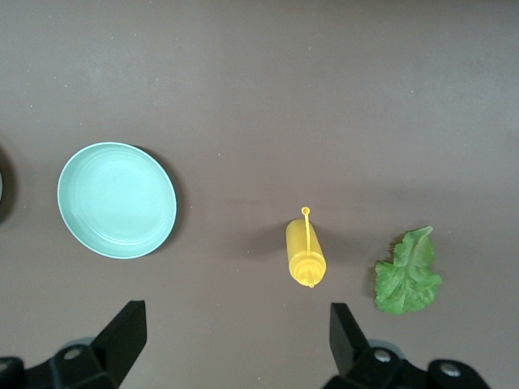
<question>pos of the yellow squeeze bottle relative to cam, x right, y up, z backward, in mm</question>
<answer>(56, -85, -390)</answer>
